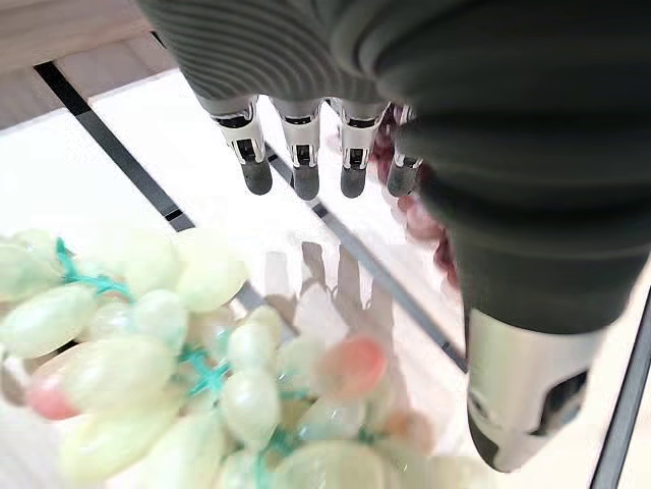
Could you work out the distance between the spot at (416,346) and the spot at (92,468) in cm?
16.0 centimeters
Could you work out the distance between the spot at (574,129) and the spot at (183,29) in cm?
7.2 centimeters
Could you work out the distance between the spot at (263,271) and the spot at (103,297) in cm?
7.8 centimeters
The spot at (183,29): less than 3 centimeters from camera? Reply YES or NO.
NO
